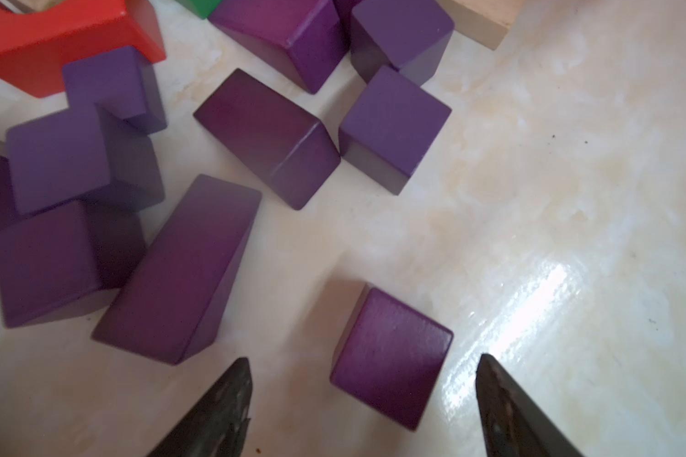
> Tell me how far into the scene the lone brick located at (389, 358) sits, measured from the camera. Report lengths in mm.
I'd say 92 mm.
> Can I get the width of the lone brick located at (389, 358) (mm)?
Roughly 31 mm.
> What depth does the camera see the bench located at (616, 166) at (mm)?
That's 139 mm.
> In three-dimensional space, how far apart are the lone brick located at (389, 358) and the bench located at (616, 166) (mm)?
It's about 131 mm.
